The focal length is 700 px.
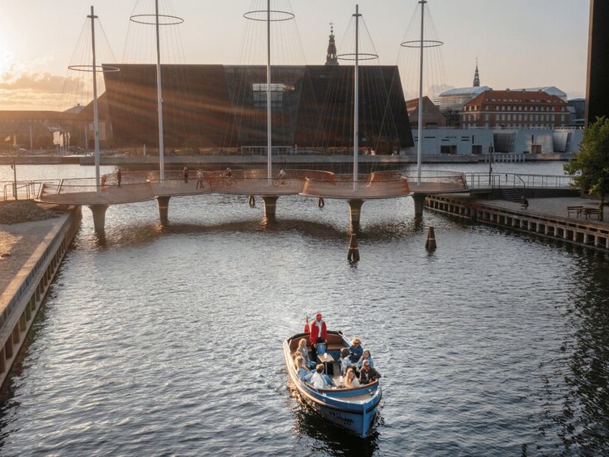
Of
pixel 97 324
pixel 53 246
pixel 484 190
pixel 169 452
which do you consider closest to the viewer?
pixel 169 452

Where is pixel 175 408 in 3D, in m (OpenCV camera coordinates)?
(-4.45, 6.24, 24.09)

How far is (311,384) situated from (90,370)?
971 centimetres

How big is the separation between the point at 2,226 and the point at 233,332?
29474mm

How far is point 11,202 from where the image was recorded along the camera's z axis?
59.9 metres

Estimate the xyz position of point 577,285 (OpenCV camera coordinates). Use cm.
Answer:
(1635, 343, 4192)

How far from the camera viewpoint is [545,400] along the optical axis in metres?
24.8

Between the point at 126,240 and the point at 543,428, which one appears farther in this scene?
the point at 126,240

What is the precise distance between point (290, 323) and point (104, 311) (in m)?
9.78

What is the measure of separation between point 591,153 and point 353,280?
26176 mm

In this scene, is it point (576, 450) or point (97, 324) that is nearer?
point (576, 450)

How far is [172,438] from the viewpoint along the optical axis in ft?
72.0

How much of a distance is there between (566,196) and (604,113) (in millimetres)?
9897

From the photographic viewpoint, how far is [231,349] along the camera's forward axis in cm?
3012

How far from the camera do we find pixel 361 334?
106 ft

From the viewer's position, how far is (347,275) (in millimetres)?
45162

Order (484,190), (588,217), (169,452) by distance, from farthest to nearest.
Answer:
(484,190), (588,217), (169,452)

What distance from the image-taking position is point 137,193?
62104 millimetres

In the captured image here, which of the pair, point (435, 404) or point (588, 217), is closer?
point (435, 404)

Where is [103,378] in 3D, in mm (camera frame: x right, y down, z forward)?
(-7709, 5751, 26720)

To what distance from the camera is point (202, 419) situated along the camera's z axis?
23.4 m

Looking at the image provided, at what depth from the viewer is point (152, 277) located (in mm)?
43855

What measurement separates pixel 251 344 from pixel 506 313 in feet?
44.9
